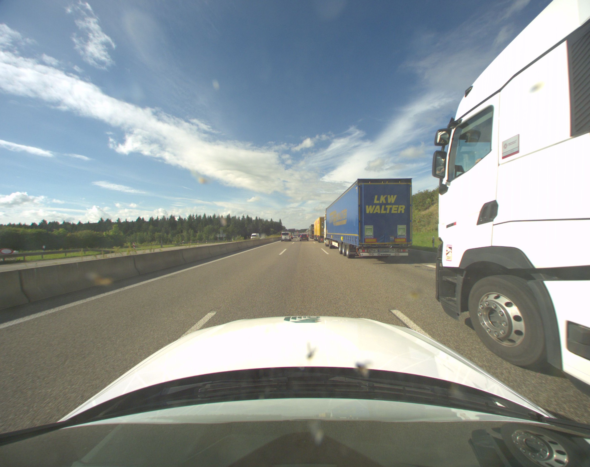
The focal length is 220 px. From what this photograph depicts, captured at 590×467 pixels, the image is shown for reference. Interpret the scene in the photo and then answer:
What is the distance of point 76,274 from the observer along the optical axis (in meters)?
6.62

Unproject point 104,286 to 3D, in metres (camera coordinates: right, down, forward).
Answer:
(-6.43, 1.75, 7.28)

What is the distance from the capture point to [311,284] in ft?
21.7

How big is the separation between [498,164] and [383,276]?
564 centimetres

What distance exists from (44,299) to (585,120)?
9877 mm

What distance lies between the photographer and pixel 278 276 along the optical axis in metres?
8.00

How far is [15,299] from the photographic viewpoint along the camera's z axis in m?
5.13

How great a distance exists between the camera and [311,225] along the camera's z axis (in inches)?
2365

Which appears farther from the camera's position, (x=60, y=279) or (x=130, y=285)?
(x=130, y=285)

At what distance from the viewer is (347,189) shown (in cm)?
1266

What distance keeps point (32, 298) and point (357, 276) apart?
8.87 m

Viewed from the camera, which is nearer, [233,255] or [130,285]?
[130,285]

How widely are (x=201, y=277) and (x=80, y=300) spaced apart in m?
3.33

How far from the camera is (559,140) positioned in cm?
199

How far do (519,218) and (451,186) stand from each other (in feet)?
3.90

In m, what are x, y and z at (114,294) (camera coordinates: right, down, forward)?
(-5.11, 1.70, 6.12)

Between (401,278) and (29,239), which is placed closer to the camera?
(401,278)

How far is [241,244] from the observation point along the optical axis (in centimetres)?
2429

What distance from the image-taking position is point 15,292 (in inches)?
204

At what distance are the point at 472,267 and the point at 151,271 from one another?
1106 centimetres

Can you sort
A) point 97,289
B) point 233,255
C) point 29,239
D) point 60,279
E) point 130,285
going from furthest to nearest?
1. point 29,239
2. point 233,255
3. point 130,285
4. point 97,289
5. point 60,279

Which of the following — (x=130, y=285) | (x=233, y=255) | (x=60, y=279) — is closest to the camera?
(x=60, y=279)

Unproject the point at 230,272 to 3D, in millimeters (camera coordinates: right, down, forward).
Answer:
(-2823, 1646, 9123)
